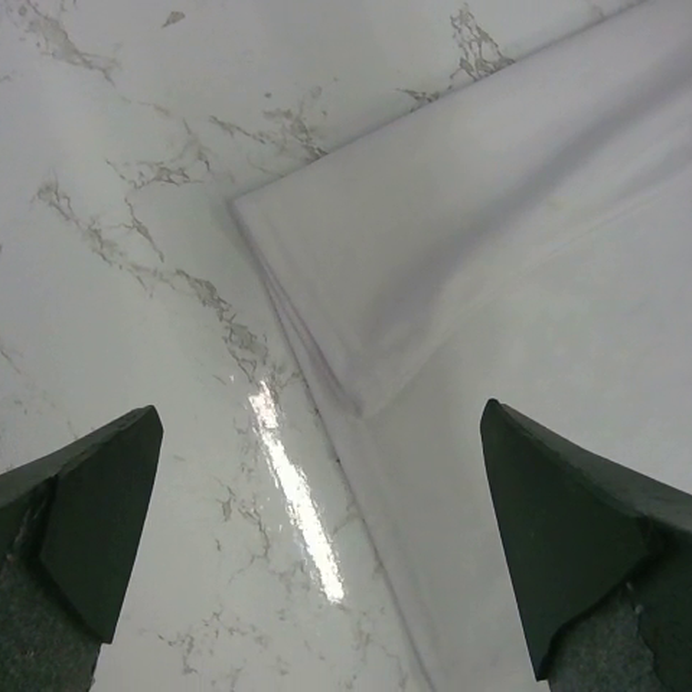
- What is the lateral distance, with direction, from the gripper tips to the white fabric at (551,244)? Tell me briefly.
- 126 millimetres right, approximately.
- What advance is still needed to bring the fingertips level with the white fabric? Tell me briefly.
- About 158 millimetres.
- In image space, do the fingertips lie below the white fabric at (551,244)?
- Yes.
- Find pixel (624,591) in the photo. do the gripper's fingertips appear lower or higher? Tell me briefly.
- In the photo, the gripper's fingertips appear higher than pixel (624,591).
